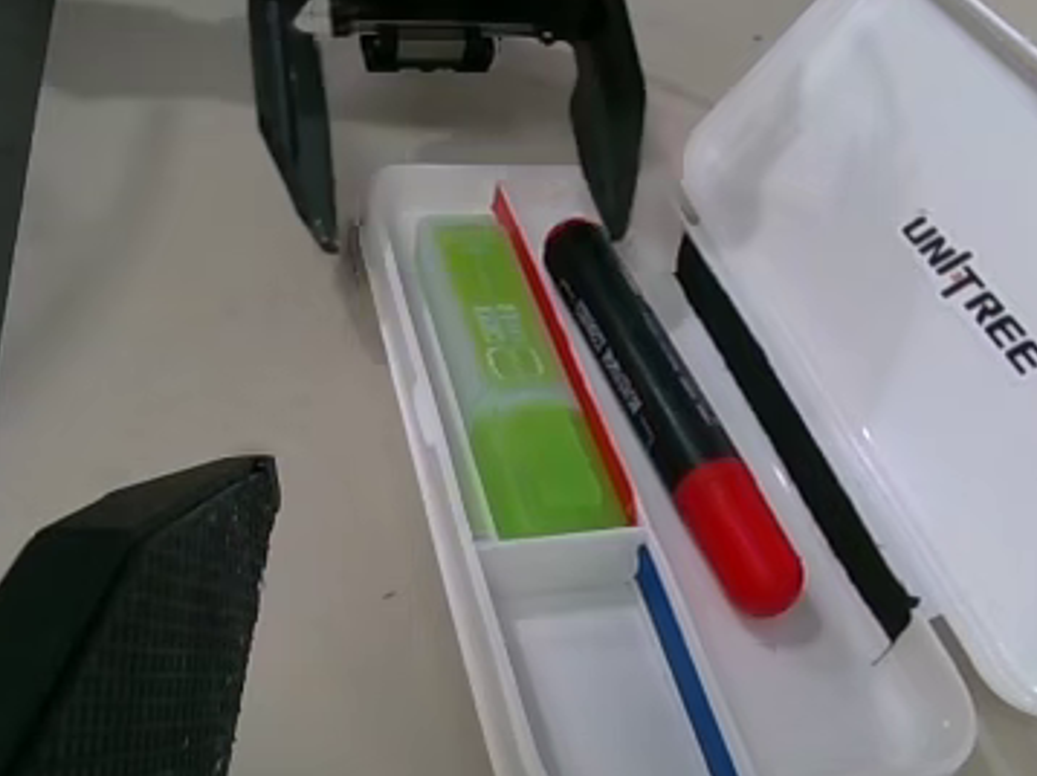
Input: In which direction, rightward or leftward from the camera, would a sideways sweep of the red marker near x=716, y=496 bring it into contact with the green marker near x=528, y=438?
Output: leftward
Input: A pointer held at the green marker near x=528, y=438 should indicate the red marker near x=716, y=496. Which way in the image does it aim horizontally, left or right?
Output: right
